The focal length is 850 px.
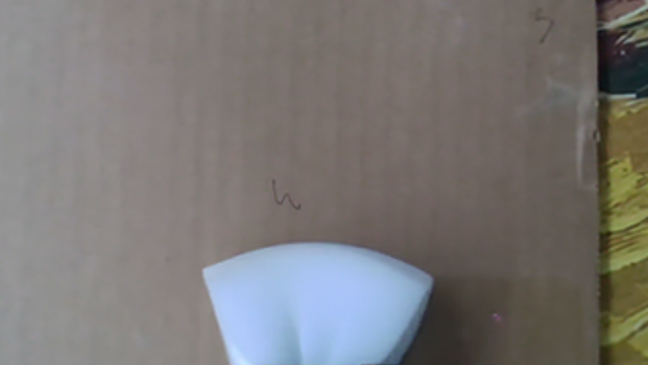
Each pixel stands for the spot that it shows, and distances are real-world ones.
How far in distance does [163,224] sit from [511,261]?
0.379ft

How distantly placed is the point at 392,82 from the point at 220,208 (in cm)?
7.1

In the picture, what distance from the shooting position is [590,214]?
0.28 meters

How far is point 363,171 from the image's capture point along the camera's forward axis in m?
0.28

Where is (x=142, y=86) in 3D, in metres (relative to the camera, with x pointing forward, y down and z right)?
(0.284, -0.032, -0.061)

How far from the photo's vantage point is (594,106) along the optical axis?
28.5 cm

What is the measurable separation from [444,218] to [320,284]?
0.282 feet

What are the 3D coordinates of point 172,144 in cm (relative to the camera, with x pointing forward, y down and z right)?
(28.4, -1.3, -5.0)

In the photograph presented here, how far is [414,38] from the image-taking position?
0.28 meters

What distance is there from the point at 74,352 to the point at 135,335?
20 millimetres

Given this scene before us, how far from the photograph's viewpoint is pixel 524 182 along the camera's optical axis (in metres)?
0.28

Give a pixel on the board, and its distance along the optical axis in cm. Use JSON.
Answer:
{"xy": [97, 150], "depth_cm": 28.4}

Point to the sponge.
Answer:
(318,311)

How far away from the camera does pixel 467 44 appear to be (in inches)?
11.18

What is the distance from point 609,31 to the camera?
0.942 ft

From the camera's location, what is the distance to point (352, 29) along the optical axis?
28.4cm
